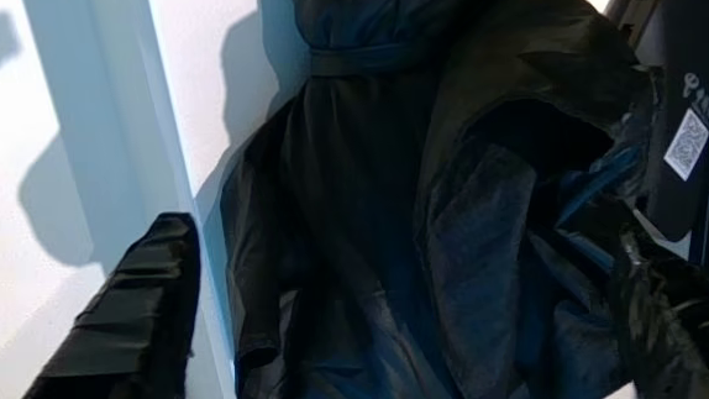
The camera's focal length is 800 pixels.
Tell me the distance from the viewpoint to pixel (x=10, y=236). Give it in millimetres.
367
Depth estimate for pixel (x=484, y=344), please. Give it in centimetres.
24.5
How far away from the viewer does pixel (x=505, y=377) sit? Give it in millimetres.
253
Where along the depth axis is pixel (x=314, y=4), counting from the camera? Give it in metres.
0.249
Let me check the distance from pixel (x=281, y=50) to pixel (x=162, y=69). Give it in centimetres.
4.2
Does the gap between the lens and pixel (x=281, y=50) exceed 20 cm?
yes
